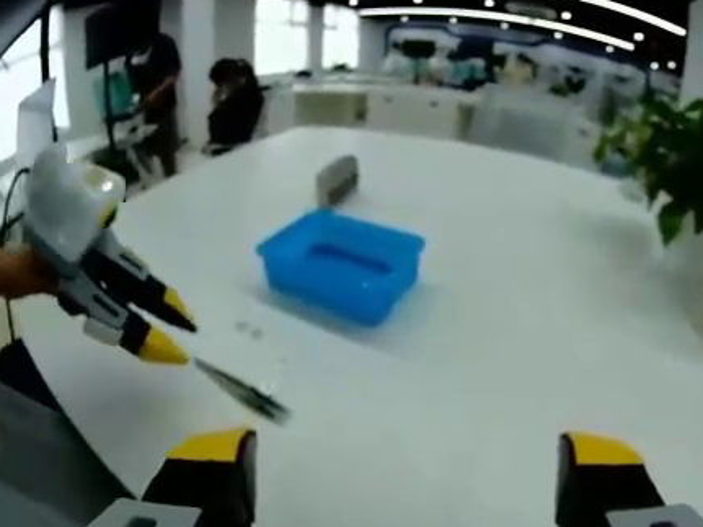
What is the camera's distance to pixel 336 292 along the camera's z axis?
363 mm

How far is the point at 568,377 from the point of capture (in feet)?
0.910

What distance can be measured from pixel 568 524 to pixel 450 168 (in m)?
0.820

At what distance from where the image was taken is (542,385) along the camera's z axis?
27.5 centimetres

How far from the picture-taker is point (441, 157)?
34.91 inches

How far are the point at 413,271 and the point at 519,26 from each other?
19.426 ft

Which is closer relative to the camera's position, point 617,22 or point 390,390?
point 390,390

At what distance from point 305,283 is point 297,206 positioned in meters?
0.272

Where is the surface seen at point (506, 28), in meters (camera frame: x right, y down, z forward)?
(2.341, -3.860, 4.227)

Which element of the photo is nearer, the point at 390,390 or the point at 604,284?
the point at 390,390

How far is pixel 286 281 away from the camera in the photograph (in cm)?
40.1

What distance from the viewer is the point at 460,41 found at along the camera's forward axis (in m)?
4.589

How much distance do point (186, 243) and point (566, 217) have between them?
69.7 cm

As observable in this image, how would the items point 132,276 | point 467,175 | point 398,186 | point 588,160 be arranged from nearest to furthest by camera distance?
point 132,276, point 398,186, point 467,175, point 588,160

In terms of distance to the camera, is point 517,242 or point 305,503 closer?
point 305,503

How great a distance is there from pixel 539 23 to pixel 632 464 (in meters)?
6.174

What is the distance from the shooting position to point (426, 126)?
100.54 inches

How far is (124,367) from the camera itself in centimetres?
30.8

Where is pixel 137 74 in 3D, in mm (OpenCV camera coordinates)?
(-1541, -1279, 1793)

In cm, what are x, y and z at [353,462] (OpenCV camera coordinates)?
(-0.4, 15.2, 23.3)

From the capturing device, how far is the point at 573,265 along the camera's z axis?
1.448ft

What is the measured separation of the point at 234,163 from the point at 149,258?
1.556 ft

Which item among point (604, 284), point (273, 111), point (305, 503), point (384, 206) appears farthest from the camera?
point (273, 111)
